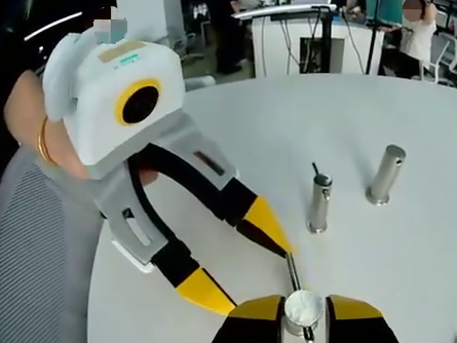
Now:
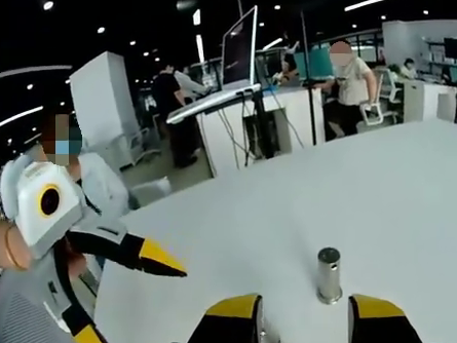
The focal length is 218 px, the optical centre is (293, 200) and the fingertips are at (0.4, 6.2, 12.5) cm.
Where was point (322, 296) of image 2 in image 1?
[372, 196]
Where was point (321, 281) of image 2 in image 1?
[375, 180]
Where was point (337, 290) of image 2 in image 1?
[386, 194]
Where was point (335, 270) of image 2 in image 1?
[398, 167]
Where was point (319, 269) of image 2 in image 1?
[382, 163]
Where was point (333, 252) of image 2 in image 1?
[398, 150]
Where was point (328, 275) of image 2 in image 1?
[387, 172]
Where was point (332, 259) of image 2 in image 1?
[398, 154]
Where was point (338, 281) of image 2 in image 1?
[391, 184]
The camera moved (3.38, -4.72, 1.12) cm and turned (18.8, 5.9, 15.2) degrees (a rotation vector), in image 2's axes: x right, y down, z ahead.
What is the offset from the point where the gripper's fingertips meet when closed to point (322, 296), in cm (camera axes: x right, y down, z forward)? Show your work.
Same point in image 1: (372, 196)
Lens distortion: too large to triangulate
Estimated depth ≈ 20.4 cm
Right of the camera ≈ 3.0 cm
Down from the camera ≈ 9.7 cm
Offset = (right, down, depth) - fingertips = (3.0, 9.7, 20.4) - (0.4, 6.2, 12.5) = (2.6, 3.5, 7.9) cm
If I closed now, would that point be between the fingertips? no
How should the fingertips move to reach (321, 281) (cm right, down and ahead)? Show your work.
Same point in image 1: (375, 180)
Lens distortion: too large to triangulate
Estimated depth ≈ 19.1 cm
Right of the camera ≈ 2.7 cm
Down from the camera ≈ 7.5 cm
Offset = (right, down, depth) - fingertips = (2.7, 7.5, 19.1) - (0.4, 6.2, 12.5) = (2.3, 1.3, 6.6) cm
If I closed now, would that point be between the fingertips? no
